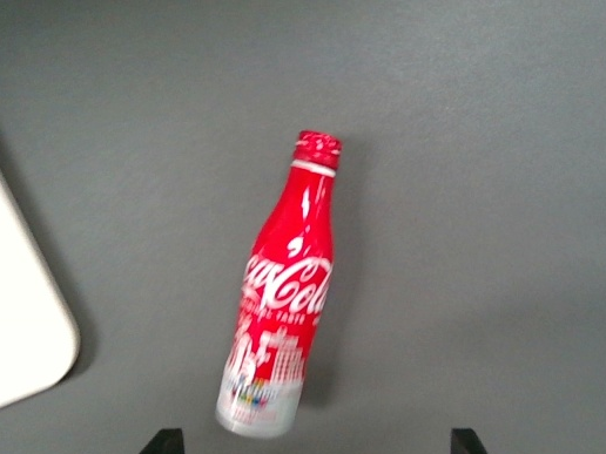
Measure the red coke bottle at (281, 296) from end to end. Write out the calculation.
Real size ≈ 18.7 cm
Edges: (247, 434), (323, 134)
Apparent size = √((323 − 247)² + (434 − 134)²) = 309 px
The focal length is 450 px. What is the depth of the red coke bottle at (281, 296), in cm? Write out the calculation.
Distance = focal length × real size ÷ apparent size = 450 × 18.7 ÷ 309 = 27.2 cm
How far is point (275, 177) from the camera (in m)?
0.301
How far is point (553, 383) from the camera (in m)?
0.314
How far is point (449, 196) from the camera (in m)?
0.299
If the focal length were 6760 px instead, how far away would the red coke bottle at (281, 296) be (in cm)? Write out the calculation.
Distance = focal length × real size ÷ apparent size = 6760 × 18.7 ÷ 309 = 409.1 cm
